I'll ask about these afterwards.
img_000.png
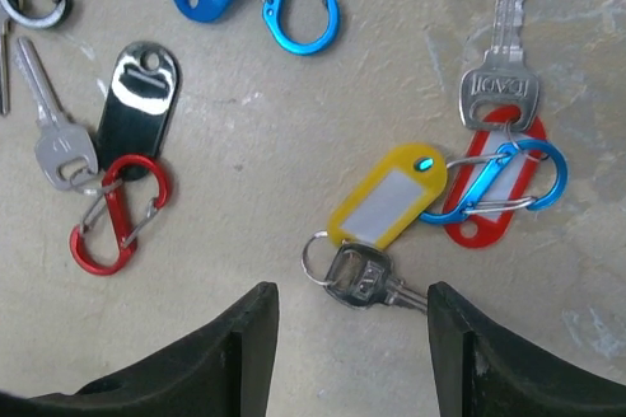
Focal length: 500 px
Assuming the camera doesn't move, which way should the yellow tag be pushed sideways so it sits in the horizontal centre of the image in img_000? Left
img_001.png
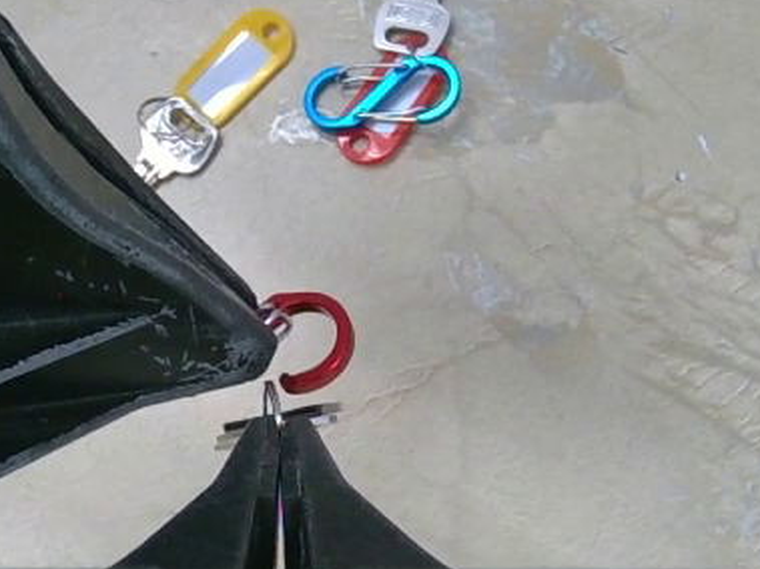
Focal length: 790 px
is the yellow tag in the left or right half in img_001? Left
